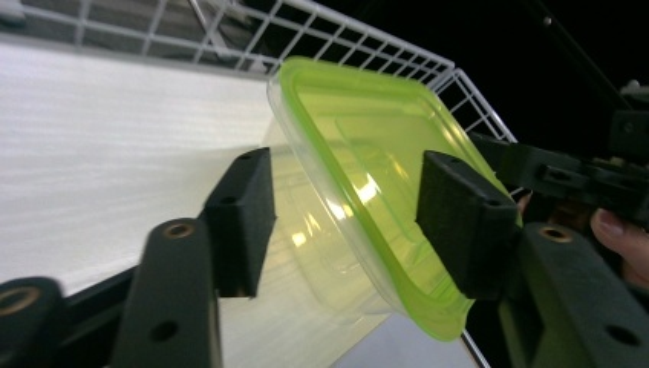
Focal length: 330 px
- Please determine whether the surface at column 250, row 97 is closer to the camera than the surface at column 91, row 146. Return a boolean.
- False
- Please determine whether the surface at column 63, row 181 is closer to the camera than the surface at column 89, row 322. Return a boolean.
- False
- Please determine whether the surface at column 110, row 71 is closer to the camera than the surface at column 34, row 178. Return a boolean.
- False
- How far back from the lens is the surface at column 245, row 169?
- 100 mm.
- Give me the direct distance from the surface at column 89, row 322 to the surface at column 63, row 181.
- 284 mm.
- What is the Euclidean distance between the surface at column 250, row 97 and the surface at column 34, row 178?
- 293 mm.
